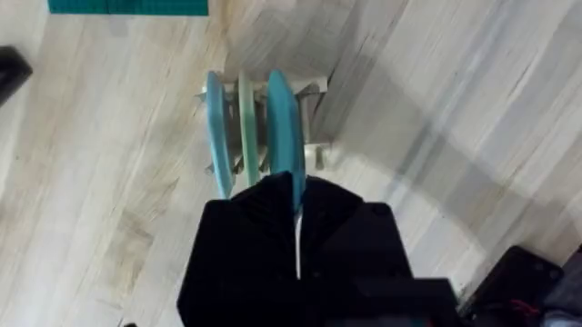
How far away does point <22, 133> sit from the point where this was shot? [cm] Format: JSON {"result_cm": 37.2}
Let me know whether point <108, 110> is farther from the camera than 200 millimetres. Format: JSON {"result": true}
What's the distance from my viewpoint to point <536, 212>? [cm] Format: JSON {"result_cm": 37.3}
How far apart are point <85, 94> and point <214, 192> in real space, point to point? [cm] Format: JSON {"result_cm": 17.3}
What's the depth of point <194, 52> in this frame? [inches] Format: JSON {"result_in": 13.4}
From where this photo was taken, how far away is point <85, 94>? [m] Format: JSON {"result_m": 0.356}
